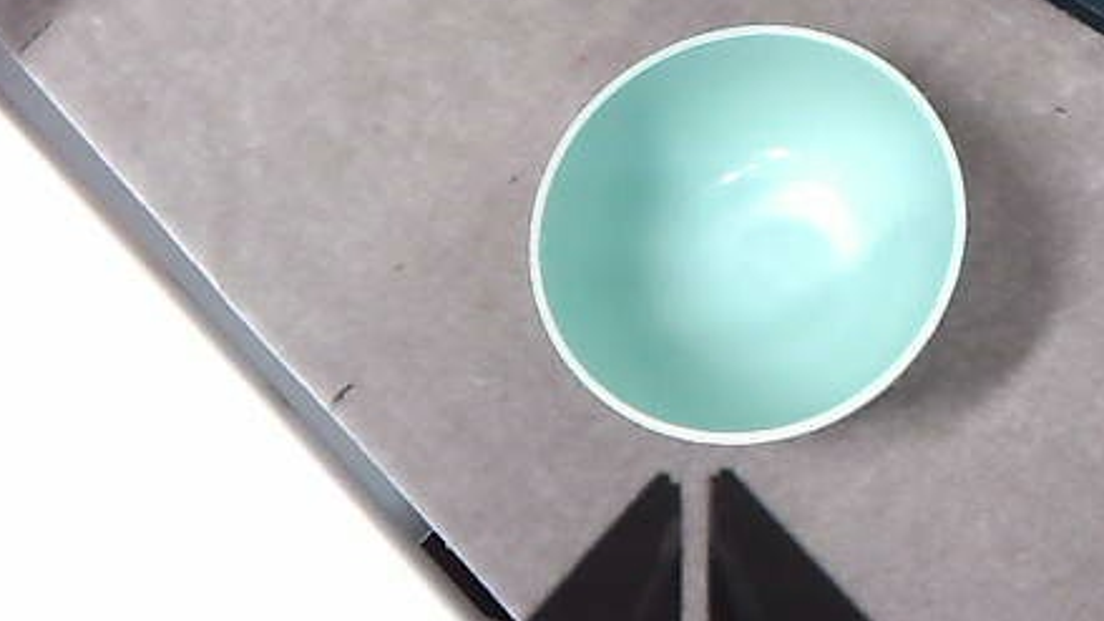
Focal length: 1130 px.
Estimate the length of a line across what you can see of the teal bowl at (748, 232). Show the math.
Real size ≈ 11.9 cm
Edge pixels: (529, 236), (964, 236)
Size in the image = 964 - 529 = 435 px
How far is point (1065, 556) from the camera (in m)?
0.309
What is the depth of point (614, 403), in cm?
30.0
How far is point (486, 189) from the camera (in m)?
0.393
